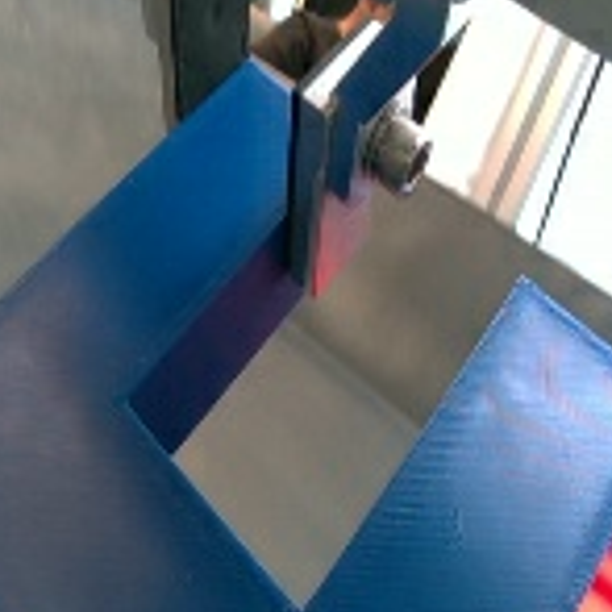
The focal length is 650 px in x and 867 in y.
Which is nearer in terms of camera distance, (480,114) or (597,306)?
(597,306)

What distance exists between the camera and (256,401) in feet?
1.461

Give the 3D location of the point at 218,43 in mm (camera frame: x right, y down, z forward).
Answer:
(-28, -63, 207)

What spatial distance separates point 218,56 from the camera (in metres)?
0.209

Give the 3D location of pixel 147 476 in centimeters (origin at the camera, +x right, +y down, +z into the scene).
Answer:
(-3.7, 3.0, 14.8)

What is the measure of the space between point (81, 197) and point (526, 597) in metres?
0.338

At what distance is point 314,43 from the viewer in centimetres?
144.2

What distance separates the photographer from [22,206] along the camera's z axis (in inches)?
14.15

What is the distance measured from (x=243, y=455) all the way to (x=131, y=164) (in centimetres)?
18.5

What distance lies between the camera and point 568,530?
0.500ft

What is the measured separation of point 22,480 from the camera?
0.145 metres

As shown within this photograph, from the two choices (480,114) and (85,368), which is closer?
(85,368)

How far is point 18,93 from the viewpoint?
37.6cm

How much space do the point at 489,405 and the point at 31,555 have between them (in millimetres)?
112

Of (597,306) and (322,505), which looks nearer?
(322,505)

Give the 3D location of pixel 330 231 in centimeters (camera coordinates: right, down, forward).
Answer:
(0.7, -1.6, 18.6)

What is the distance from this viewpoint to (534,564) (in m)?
0.148

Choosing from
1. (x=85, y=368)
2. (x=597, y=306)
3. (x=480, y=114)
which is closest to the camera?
(x=85, y=368)

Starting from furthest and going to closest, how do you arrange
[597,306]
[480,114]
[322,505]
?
[480,114] → [597,306] → [322,505]

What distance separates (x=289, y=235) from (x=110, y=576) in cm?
8.8

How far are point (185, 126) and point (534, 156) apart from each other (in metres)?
0.955

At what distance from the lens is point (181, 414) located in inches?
7.28

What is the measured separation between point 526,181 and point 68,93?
0.820 metres
